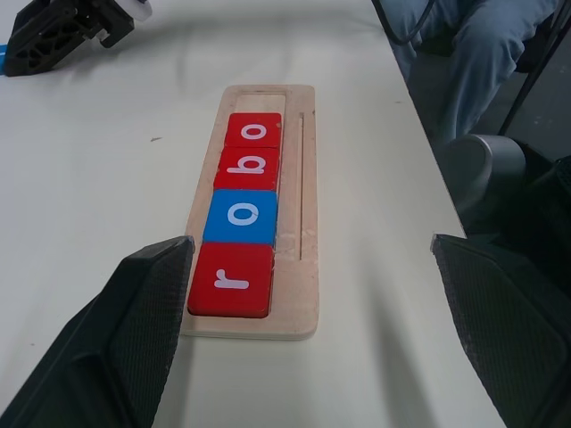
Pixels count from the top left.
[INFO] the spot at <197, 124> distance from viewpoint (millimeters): 212
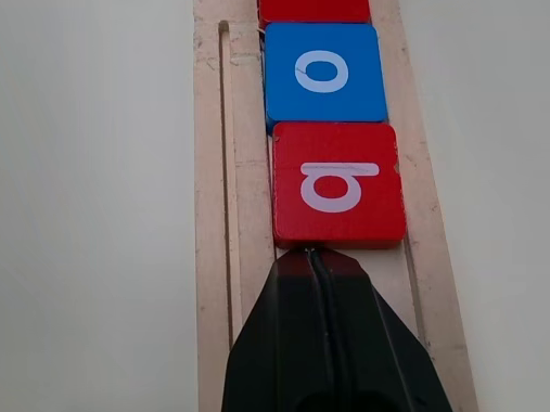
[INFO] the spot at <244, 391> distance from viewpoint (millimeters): 60
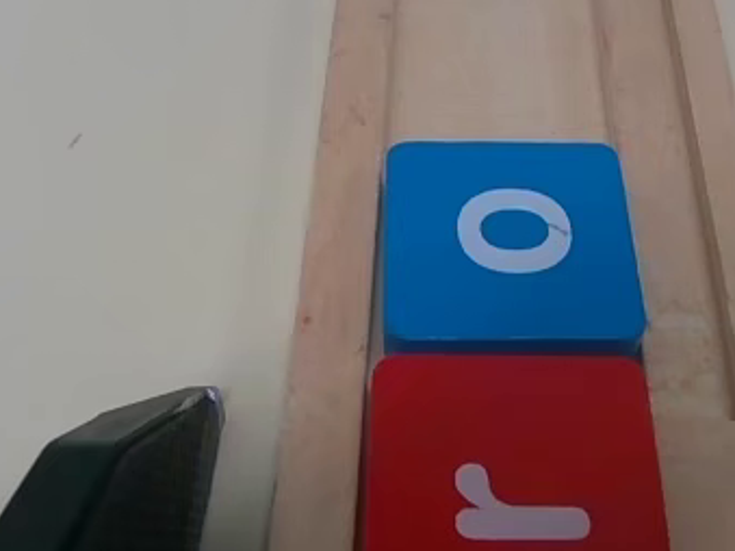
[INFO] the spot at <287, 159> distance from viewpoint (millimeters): 129
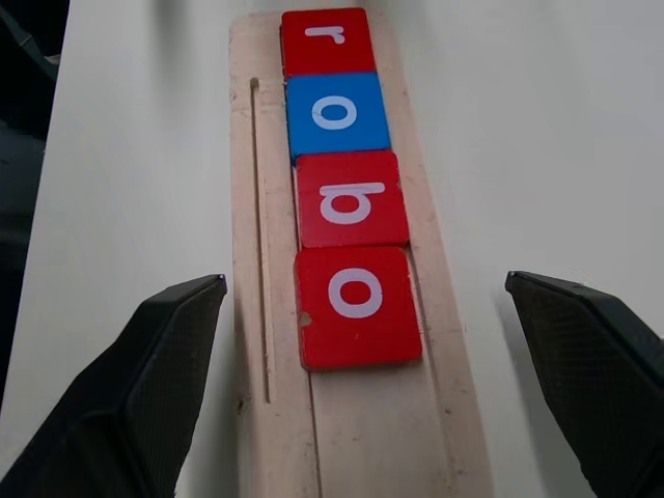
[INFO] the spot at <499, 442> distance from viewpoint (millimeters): 108
